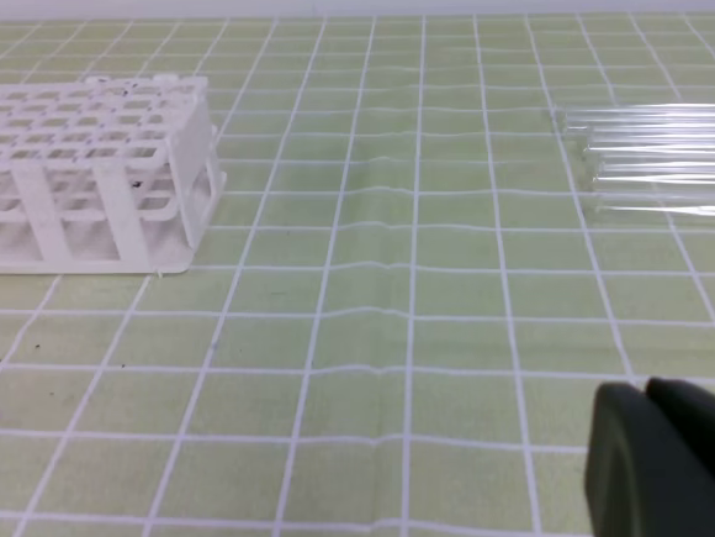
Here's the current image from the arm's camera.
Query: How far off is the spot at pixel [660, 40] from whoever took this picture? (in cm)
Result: 64.7
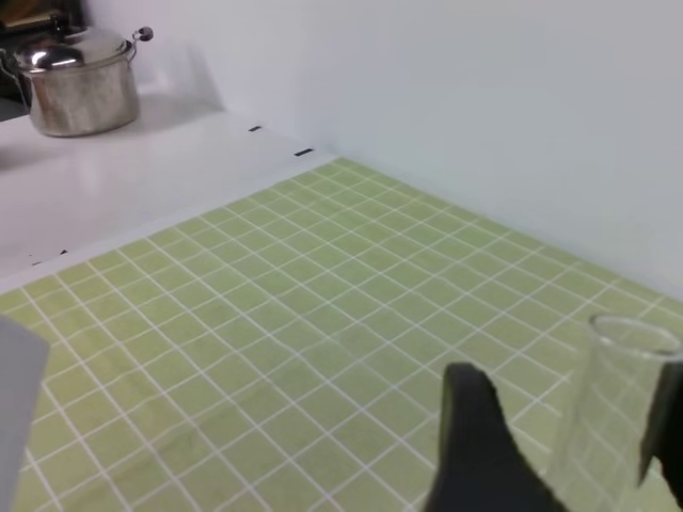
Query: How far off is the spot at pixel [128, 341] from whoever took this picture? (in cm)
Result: 65.4
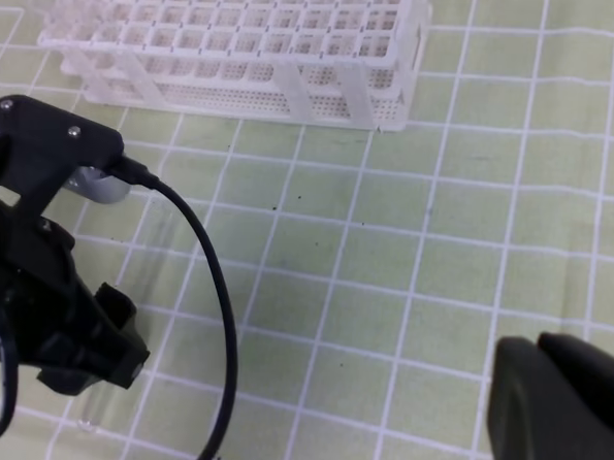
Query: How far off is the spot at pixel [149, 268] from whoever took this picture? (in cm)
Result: 41.3
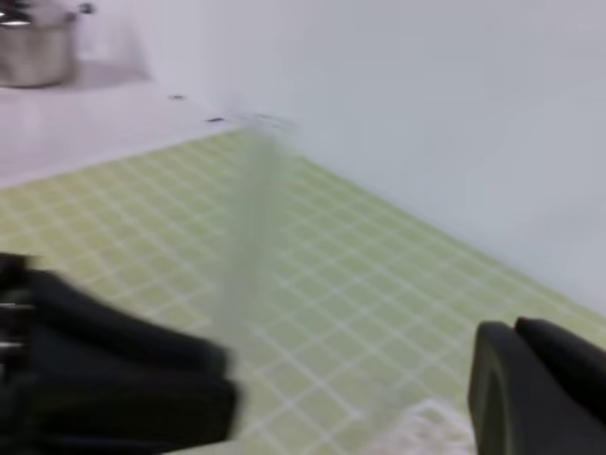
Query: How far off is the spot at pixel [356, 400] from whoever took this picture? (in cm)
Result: 54.5
